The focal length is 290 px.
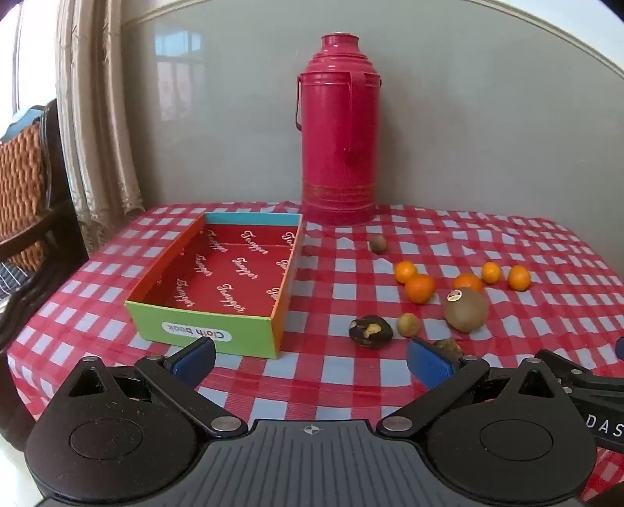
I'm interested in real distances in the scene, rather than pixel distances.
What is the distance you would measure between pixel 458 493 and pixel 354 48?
0.57 metres

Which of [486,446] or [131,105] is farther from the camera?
[131,105]

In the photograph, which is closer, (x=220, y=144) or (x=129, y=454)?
(x=129, y=454)

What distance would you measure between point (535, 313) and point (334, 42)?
0.54 m

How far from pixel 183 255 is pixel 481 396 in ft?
1.33

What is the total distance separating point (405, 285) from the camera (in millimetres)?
352

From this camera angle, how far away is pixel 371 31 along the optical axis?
1.491ft

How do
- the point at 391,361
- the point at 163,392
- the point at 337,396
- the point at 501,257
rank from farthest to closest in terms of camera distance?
the point at 501,257 > the point at 391,361 > the point at 337,396 > the point at 163,392

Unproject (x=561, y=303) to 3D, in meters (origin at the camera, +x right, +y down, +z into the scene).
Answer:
(0.393, 0.053, 0.330)

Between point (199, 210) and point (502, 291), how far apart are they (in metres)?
0.62

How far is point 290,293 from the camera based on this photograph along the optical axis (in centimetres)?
35.1

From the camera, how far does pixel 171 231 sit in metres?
0.54

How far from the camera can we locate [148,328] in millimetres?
279

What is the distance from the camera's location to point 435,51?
45.7 cm

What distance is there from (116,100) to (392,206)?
0.72m

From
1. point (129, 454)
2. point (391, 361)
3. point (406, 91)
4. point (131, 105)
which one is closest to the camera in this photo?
point (129, 454)

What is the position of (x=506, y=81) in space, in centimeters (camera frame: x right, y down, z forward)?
(45.2, -43.6, 45.4)

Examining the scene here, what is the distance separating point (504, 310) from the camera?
32.9cm

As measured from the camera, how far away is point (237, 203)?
0.66m

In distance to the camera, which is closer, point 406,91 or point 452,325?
point 452,325

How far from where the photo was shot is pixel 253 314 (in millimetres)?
340

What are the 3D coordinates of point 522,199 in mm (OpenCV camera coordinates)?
(549, -184, 596)

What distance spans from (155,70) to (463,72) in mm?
733
